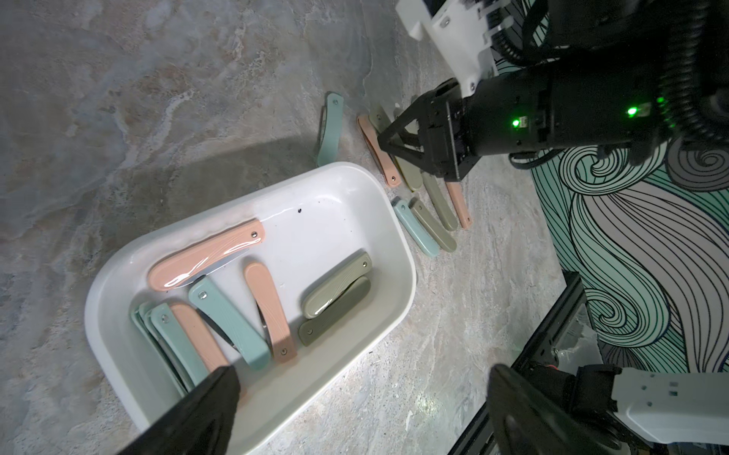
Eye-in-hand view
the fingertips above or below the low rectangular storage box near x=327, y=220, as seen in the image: Below
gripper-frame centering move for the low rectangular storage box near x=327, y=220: Left: 1.5 in and down: 1.4 in
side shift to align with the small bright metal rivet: Left: 4.1 in
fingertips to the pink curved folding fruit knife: 7.6 in
